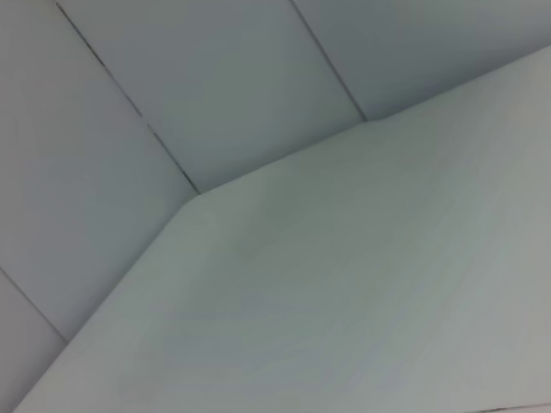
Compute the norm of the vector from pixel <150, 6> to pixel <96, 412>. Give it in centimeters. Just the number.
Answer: 62.1
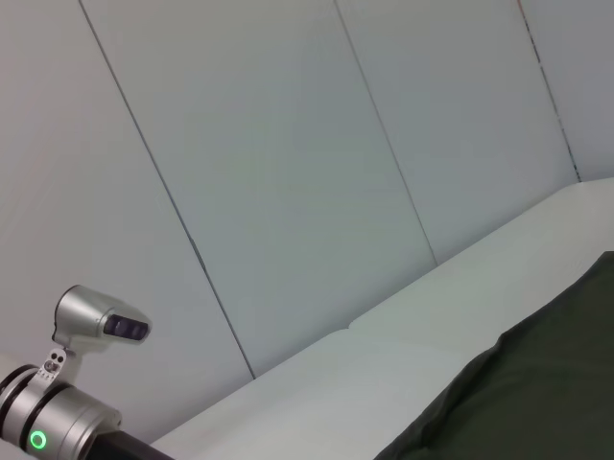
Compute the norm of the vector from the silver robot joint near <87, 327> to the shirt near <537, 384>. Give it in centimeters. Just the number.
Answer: 39.6
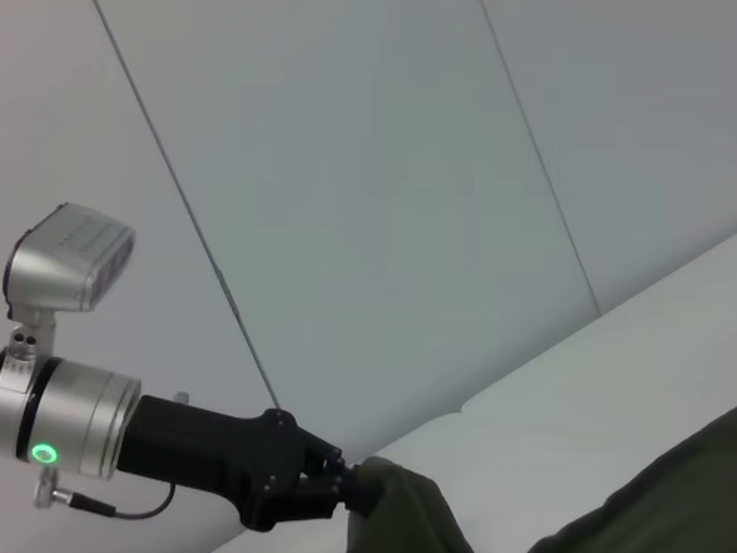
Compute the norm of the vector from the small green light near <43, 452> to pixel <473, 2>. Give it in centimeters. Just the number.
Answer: 67.9
